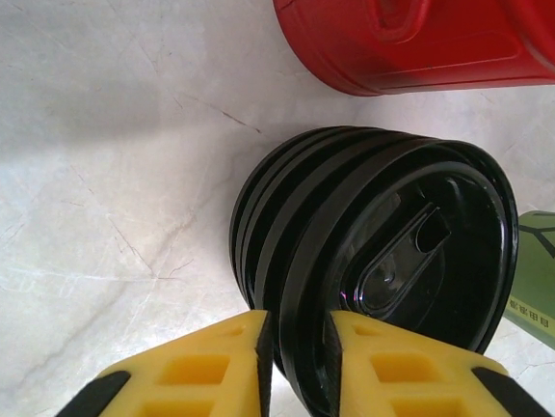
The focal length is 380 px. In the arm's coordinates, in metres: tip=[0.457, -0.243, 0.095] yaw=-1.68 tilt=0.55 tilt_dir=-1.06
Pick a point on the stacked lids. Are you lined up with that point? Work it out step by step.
Stacked lids: pixel (379, 244)
Going straight down, the gripper lands at: (299, 330)
Offset right in the picture: about 0.035 m
Offset up in the picture: about 0.013 m
Picture right, in the arm's axes = (cos(yaw), sin(yaw)) = (cos(-1.68), sin(-1.68)) = (-0.109, -0.994)
Picture up, in the arm's axes = (-sin(yaw), cos(yaw)) = (0.994, -0.109)
Move = offset right * picture right + offset up * picture up = 0.035 * (-0.109, -0.994) + 0.013 * (0.994, -0.109) = (0.009, -0.036) m
Target = tip + move = (0.457, -0.243) + (0.009, -0.036) = (0.466, -0.279) m
Distance to move = sqrt(0.009^2 + (-0.036)^2) = 0.037 m
Lined up (within 0.02 m)? 0.037 >= 0.02, so no
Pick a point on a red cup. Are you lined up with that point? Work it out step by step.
Red cup: pixel (427, 12)
Going straight down, the gripper lands at: (299, 330)
Offset right in the picture: about 0.025 m
Offset up in the picture: about 0.073 m
Picture right, in the arm's axes = (cos(yaw), sin(yaw)) = (cos(-1.68), sin(-1.68)) = (-0.109, -0.994)
Picture up, in the arm's axes = (-sin(yaw), cos(yaw)) = (0.994, -0.109)
Move = offset right * picture right + offset up * picture up = 0.025 * (-0.109, -0.994) + 0.073 * (0.994, -0.109) = (0.070, -0.033) m
Target = tip + move = (0.457, -0.243) + (0.070, -0.033) = (0.527, -0.276) m
Distance to move = sqrt(0.070^2 + (-0.033)^2) = 0.077 m
Lined up (within 0.02 m)? 0.077 >= 0.02, so no
